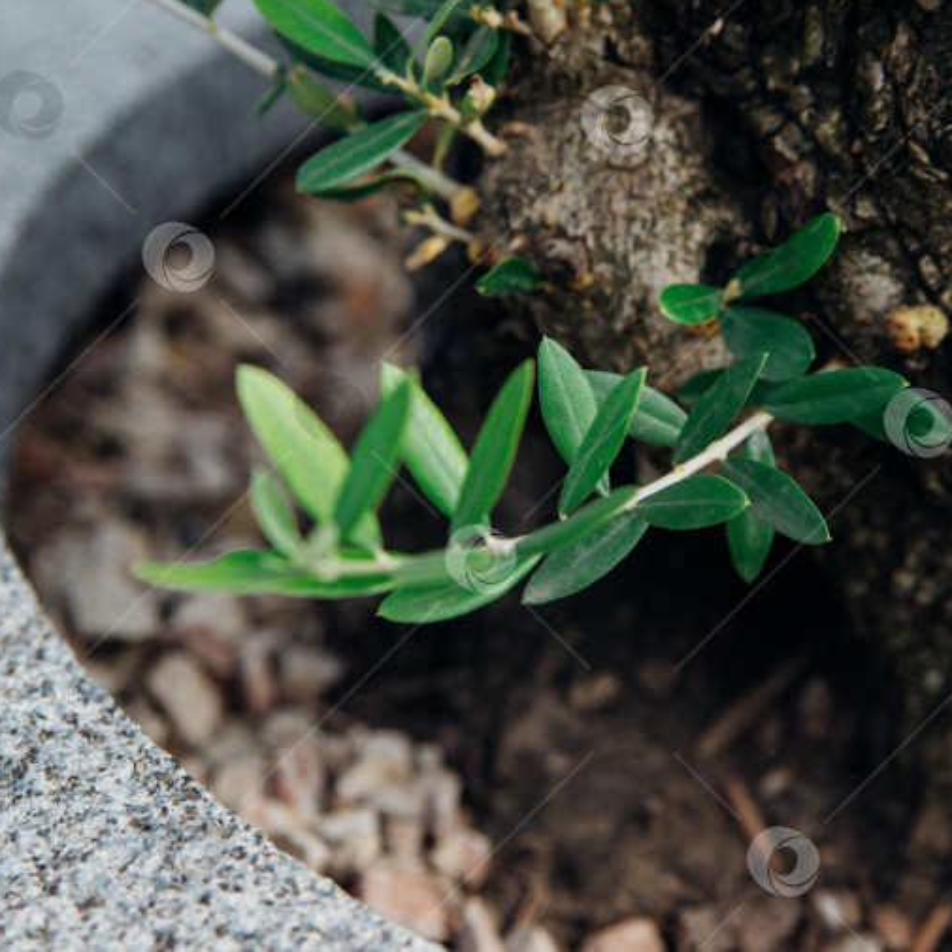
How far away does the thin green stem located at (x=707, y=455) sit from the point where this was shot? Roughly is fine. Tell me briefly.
Around 0.37 m.
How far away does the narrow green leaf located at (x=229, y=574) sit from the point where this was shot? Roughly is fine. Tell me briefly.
Around 0.31 m.
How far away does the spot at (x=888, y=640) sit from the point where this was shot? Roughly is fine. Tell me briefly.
Around 0.51 m.
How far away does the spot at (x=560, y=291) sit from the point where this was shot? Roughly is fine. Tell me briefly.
Around 0.45 m.
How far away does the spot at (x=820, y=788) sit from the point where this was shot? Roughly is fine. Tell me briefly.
Around 0.54 m.
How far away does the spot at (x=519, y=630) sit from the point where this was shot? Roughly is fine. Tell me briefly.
Around 0.55 m.
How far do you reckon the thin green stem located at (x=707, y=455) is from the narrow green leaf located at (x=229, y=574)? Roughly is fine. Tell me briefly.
approx 0.12 m
